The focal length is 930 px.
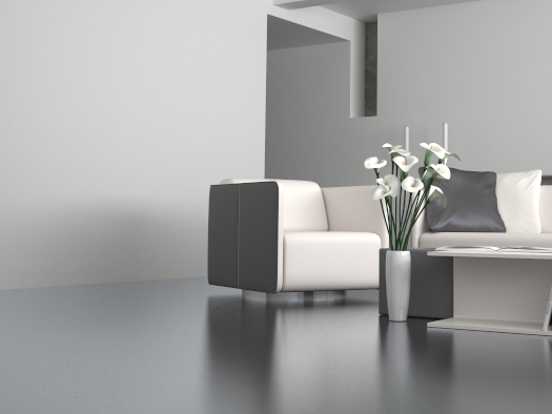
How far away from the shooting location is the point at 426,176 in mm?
4073

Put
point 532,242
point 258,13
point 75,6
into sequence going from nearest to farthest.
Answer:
point 532,242 < point 75,6 < point 258,13

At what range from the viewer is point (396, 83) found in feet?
29.1

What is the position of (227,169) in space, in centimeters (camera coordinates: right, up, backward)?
(-40, 31, -763)

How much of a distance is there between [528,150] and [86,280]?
401cm

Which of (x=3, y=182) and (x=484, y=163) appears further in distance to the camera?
(x=484, y=163)

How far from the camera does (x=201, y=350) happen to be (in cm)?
318

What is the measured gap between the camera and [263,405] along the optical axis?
2.24 meters

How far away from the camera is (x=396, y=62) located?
888 centimetres

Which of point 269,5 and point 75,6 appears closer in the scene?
point 75,6

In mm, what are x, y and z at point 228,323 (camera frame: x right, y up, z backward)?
(-201, -495, -4031)

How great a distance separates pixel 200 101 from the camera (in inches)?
289

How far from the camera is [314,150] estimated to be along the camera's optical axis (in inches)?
371

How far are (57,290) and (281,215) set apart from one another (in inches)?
65.0

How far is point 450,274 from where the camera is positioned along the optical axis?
4.22m

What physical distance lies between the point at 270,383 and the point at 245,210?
284 cm

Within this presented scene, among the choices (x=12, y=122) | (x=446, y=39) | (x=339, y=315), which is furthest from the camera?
(x=446, y=39)

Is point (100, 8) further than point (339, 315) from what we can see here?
Yes

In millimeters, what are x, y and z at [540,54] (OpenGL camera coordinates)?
(2344, 1351, -8017)

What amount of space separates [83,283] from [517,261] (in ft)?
11.1

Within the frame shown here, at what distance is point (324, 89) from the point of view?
369 inches

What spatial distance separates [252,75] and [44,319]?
419 centimetres

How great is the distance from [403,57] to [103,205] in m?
3.64
